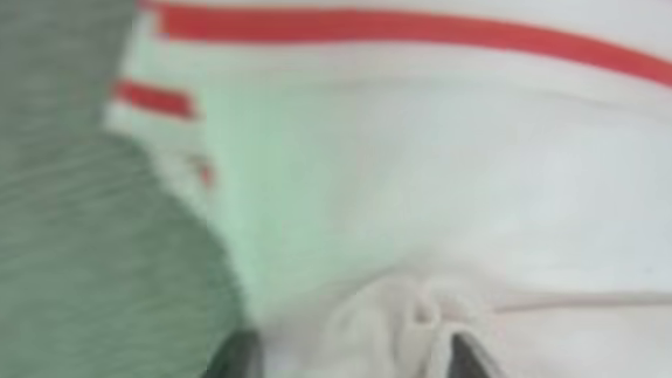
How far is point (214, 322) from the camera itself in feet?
0.327

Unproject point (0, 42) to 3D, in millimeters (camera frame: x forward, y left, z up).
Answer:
(85, 46, 20)

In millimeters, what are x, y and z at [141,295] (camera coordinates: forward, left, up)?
(96, 33, -18)

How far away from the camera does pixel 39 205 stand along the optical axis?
90mm

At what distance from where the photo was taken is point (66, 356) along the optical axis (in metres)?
0.095

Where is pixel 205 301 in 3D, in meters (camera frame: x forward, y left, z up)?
(0.098, 0.023, -0.019)

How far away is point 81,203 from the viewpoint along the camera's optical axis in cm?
9.1

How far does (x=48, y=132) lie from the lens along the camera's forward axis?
8.8cm

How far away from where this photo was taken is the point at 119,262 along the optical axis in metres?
0.094

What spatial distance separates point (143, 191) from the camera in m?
0.092

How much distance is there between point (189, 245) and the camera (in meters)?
0.096

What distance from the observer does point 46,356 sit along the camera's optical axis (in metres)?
0.095
